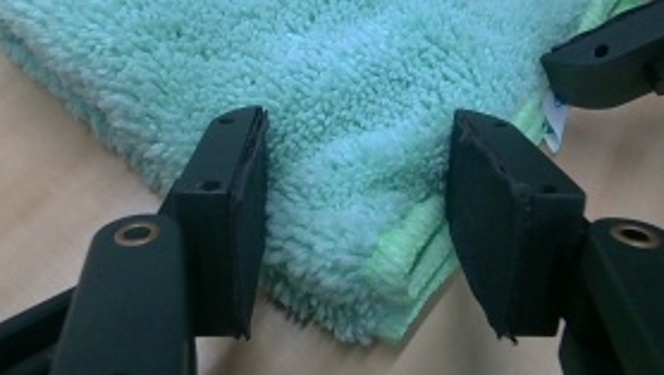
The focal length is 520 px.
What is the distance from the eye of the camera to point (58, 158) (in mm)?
114

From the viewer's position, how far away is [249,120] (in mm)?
90

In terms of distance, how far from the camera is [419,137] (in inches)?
3.93

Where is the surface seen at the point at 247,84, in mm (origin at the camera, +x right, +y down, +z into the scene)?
(-16, -20, 99)

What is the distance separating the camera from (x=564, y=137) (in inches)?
5.23

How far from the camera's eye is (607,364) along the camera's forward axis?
2.56 inches

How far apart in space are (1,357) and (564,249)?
0.074 meters

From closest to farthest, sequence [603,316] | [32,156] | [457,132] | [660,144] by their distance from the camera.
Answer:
[603,316] < [457,132] < [32,156] < [660,144]

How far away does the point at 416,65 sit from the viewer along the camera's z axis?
10.6 centimetres

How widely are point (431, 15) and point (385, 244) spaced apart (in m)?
0.056

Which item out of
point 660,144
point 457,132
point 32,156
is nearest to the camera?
point 457,132

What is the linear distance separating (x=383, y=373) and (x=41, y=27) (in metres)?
0.093

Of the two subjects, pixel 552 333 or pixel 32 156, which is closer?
pixel 552 333

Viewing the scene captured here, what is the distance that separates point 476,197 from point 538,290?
0.057 feet

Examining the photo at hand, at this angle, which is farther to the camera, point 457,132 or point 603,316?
point 457,132

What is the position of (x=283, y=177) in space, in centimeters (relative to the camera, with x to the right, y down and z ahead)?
(-0.9, -0.2, 9.5)

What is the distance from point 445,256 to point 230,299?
0.042 metres

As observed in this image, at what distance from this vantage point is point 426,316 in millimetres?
109

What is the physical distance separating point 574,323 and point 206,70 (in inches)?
2.96

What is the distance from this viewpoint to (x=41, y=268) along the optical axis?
104 millimetres

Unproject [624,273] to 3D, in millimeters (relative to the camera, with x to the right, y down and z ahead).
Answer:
(35, 10, 63)

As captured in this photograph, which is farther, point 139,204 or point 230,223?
point 139,204

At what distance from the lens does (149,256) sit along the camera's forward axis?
0.067 meters
